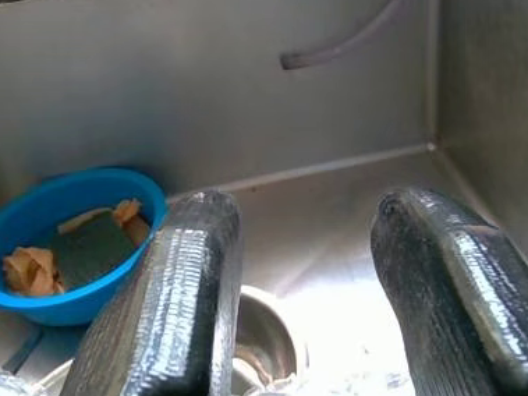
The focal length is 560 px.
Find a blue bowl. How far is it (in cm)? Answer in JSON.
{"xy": [28, 222], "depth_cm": 48.5}
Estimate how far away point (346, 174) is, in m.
0.537
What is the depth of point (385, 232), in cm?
9.8
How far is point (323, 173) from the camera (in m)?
0.542
